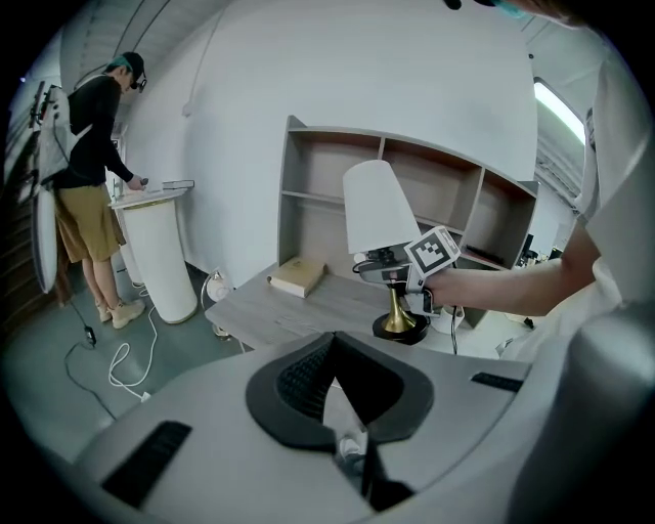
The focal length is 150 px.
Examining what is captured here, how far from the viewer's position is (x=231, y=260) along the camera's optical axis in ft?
3.020

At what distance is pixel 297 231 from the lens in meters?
0.708

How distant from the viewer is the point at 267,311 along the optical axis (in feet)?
1.516

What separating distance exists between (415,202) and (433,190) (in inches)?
3.30

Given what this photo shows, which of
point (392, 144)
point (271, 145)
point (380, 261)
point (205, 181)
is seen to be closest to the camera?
point (380, 261)

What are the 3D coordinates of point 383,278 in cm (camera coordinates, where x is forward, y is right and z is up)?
(30.8, 11.2, -3.8)

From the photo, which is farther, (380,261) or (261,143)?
(261,143)

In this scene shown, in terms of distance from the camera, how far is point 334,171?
56.2 centimetres

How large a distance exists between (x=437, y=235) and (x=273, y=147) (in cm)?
73.1

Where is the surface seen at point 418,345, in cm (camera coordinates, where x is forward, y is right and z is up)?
(42.0, 28.6, -27.3)

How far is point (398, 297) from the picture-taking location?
13.08 inches

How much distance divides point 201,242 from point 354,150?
1198mm

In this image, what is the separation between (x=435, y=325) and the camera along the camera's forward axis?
1.591ft

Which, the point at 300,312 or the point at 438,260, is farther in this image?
the point at 300,312

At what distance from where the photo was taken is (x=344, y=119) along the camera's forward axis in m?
0.469

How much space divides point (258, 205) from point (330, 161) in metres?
0.411

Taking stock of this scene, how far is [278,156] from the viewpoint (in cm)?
59.4
